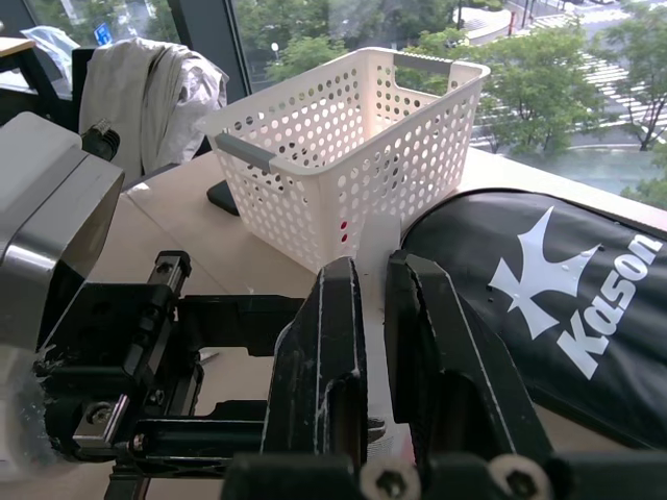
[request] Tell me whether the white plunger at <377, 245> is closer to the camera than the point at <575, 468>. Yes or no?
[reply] No.
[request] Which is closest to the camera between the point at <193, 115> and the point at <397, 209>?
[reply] The point at <397, 209>.
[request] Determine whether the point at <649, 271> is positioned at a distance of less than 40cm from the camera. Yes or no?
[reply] Yes.
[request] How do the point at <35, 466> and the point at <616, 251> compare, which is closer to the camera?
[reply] The point at <35, 466>.
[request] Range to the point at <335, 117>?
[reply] 44cm.
